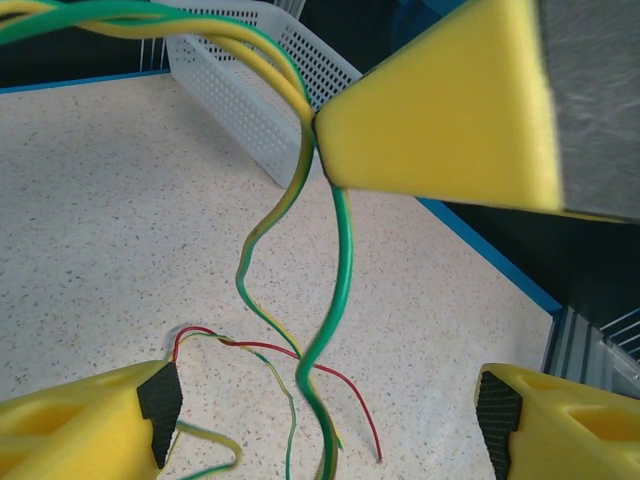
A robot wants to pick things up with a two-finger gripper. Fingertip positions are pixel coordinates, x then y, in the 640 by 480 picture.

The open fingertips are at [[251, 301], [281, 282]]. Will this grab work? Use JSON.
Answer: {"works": false, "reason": "misses"}

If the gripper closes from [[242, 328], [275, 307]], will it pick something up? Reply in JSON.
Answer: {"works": true}

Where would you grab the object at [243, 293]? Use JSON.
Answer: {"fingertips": [[248, 326], [270, 309]]}

